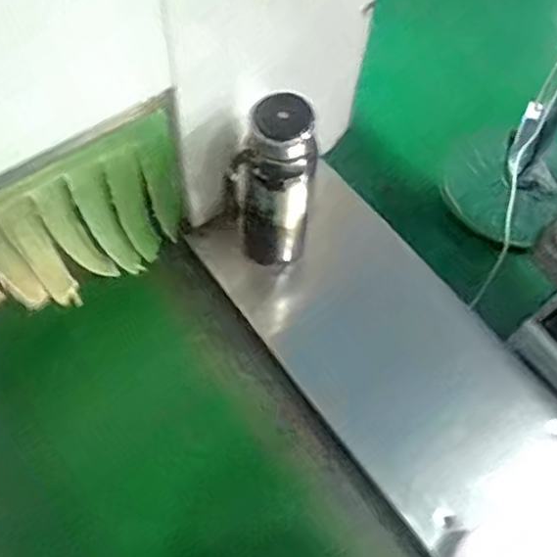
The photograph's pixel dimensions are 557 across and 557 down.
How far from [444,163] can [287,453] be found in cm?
122.5

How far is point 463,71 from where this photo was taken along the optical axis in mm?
1688

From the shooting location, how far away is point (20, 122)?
555 mm

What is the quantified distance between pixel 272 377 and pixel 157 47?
399 mm

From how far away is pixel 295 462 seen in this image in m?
0.736

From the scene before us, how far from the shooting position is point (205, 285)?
79.8cm

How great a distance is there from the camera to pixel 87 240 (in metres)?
0.739

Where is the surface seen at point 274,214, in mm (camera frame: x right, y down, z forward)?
(-6, -74, 726)

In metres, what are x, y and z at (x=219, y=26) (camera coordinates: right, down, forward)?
(-0.059, -0.251, 0.619)

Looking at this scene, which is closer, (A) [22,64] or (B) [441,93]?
(A) [22,64]

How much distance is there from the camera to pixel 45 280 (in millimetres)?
731

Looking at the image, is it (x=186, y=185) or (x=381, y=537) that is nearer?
(x=381, y=537)

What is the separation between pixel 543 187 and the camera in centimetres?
171.5

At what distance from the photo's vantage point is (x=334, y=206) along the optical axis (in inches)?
41.01

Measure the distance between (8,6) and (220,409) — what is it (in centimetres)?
49.7

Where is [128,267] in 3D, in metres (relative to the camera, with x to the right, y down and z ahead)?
(-0.193, -0.014, 0.786)

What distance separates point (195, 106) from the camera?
67.5cm

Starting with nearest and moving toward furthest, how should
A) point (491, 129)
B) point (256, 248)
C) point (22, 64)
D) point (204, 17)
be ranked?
point (22, 64) < point (204, 17) < point (256, 248) < point (491, 129)

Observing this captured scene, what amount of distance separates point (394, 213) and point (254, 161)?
1.148 m

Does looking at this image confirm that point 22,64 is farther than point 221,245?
No

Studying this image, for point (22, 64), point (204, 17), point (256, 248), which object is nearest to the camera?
point (22, 64)

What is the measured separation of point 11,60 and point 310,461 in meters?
0.526

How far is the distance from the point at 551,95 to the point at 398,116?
41.9cm
